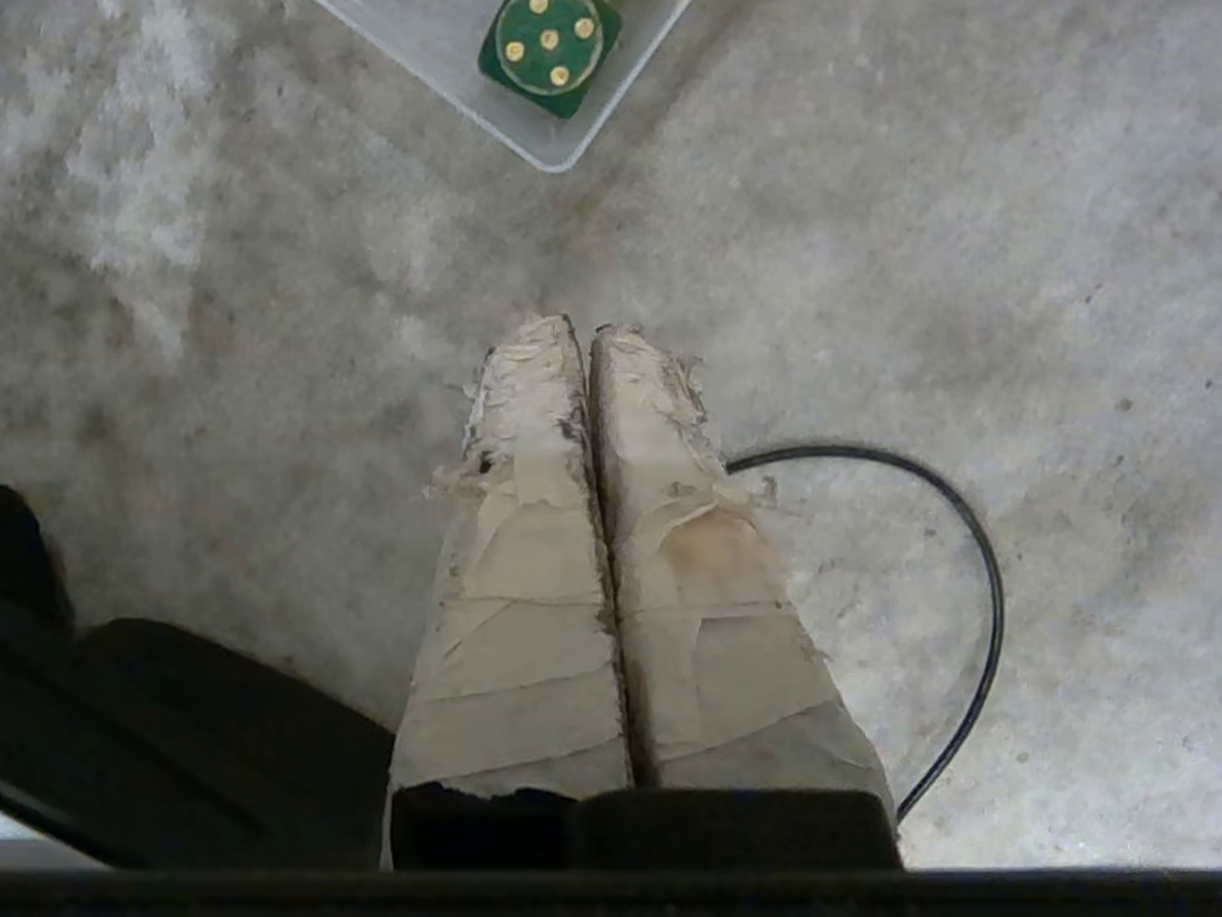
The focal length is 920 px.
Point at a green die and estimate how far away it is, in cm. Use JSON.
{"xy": [553, 27], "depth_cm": 38.4}
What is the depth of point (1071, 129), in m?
0.434
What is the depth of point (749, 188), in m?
0.448
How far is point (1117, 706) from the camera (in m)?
0.523
